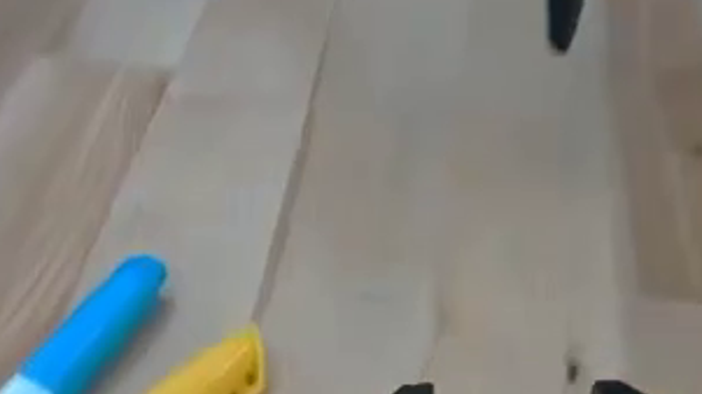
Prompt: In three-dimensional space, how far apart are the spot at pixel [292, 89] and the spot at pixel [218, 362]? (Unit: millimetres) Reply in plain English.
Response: I get 105 mm.

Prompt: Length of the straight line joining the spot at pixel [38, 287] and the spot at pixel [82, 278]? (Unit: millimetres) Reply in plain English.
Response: Looks like 10 mm.

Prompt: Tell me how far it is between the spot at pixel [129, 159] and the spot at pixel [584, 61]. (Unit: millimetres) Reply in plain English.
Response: Straight line: 147 mm.

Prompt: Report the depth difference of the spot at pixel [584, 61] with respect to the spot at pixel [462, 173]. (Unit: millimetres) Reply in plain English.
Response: 37 mm, approximately.

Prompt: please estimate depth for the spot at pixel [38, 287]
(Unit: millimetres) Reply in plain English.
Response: 191 mm, roughly.

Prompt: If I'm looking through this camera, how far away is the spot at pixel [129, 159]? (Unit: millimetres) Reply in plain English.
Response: Approximately 221 mm.

